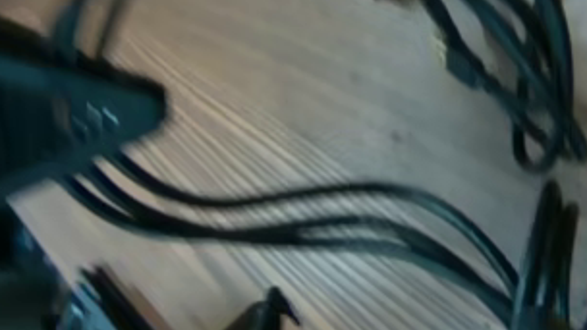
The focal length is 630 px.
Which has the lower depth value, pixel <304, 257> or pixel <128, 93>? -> Pixel <128, 93>
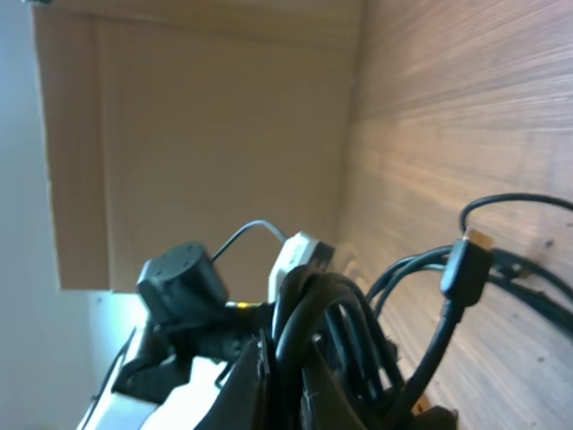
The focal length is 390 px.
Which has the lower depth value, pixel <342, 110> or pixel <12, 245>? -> Pixel <342, 110>
